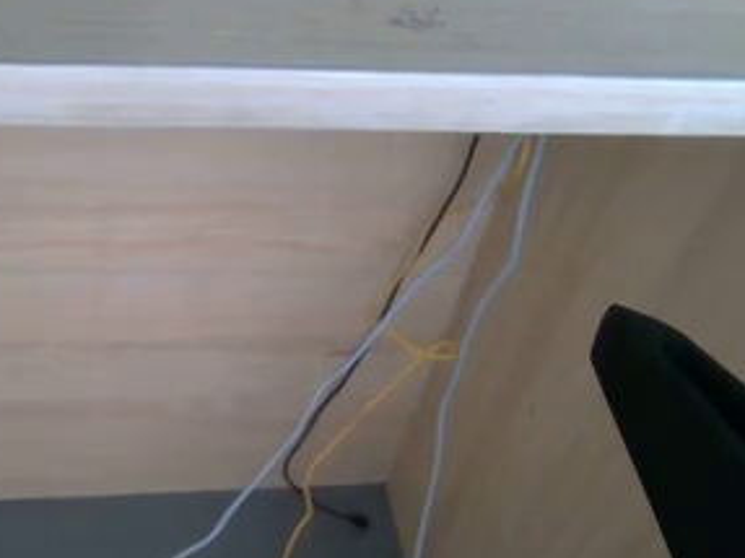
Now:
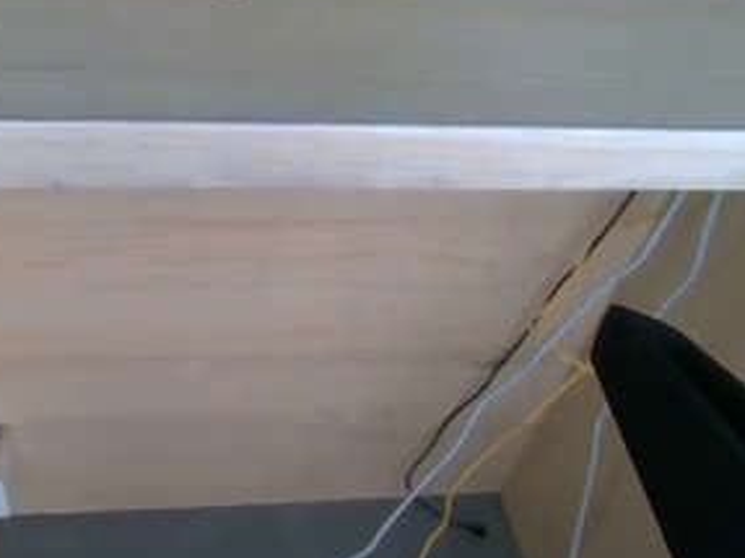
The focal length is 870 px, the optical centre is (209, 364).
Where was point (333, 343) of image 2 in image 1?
[184, 331]
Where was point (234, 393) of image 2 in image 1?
[94, 380]
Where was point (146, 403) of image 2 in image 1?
[6, 389]
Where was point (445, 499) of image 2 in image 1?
[328, 490]
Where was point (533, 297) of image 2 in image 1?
[379, 285]
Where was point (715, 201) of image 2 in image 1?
[529, 186]
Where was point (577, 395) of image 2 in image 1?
[436, 385]
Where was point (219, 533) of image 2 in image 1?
[97, 521]
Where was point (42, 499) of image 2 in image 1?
out of view
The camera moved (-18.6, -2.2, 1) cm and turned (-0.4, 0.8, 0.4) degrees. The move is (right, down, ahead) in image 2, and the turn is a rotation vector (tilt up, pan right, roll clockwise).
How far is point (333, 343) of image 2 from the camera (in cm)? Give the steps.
Same point in image 1: (184, 331)
Lens distortion: small
With the camera's turn undone = (184, 331) rotated by (0.4, -0.8, -0.4) degrees = (172, 325)
Shift in x = 172 − 333 = -161 px
Pixels from centre = 172 − 209 = -37 px
Depth = (focal length × move right − pixels from centre × move ahead) ÷ shift = (870 × (-18.6) − (-37) × 1) ÷ (-161) = (-16182 − (-37)) ÷ (-161) = -16145 ÷ (-161) = 100.3 cm
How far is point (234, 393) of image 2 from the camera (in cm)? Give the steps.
Same point in image 1: (94, 380)
Lens distortion: small
With the camera's turn undone = (94, 380) rotated by (0.4, -0.8, -0.4) degrees = (82, 375)
Shift in x = 82 − 234 = -152 px
Pixels from centre = 82 − 209 = -127 px
Depth = (focal length × move right − pixels from centre × move ahead) ÷ shift = (870 × (-18.6) − (-127) × 1) ÷ (-152) = (-16182 − (-127)) ÷ (-152) = -16055 ÷ (-152) = 105.6 cm
